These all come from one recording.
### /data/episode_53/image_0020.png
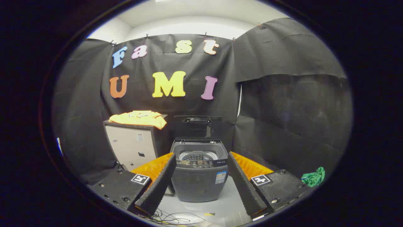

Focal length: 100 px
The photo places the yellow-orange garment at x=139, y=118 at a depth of 20.9 inches.
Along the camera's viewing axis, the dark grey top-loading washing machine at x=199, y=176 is 19.8 inches out.
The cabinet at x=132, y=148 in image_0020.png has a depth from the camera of 18.6 inches.
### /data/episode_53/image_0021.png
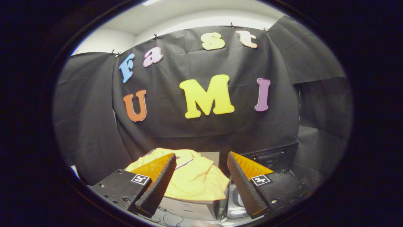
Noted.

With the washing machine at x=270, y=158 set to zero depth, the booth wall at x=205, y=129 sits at 16.3 inches.
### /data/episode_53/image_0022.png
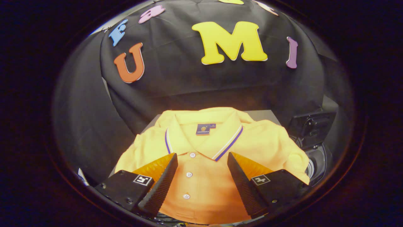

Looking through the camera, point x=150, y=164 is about 3.8 inches away.
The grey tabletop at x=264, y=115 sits 9.7 inches from the camera.
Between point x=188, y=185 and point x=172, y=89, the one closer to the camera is point x=188, y=185.
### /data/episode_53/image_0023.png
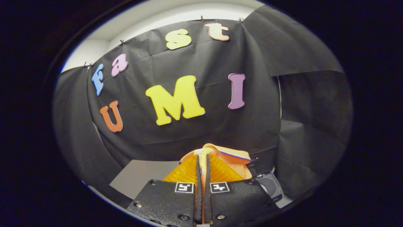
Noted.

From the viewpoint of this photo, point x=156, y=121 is 26.8 inches away.
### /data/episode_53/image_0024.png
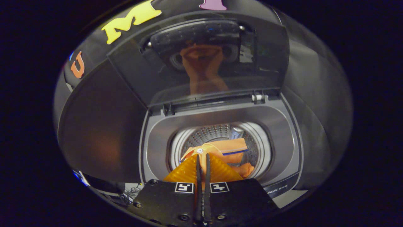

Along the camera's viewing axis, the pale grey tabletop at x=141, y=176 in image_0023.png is 11.6 inches out.
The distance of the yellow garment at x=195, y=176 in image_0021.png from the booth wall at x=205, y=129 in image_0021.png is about 20.8 inches.
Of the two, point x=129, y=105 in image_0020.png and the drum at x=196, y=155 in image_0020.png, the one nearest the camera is the drum at x=196, y=155 in image_0020.png.
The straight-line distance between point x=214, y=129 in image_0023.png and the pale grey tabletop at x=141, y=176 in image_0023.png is 24.2 inches.
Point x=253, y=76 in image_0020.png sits 31.8 inches from the camera.
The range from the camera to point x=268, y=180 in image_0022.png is 2.1 inches.
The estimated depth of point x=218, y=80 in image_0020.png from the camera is 43.4 inches.
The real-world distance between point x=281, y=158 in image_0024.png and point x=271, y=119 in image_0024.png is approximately 4.1 inches.
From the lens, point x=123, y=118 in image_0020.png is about 19.9 inches away.
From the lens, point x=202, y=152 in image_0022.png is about 6.0 inches away.
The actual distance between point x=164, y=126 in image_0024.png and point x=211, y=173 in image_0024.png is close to 7.3 inches.
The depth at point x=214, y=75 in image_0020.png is 42.4 inches.
